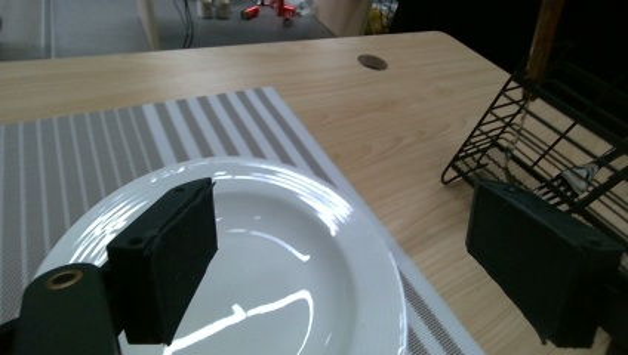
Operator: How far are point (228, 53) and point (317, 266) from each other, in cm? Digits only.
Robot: 33.8
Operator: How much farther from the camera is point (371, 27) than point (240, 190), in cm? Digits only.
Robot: 187.9
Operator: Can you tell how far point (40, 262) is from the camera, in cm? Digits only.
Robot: 21.3
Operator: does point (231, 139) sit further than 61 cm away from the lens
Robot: No
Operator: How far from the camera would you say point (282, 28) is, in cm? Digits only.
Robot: 209.7
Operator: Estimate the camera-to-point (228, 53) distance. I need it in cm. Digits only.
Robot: 44.3
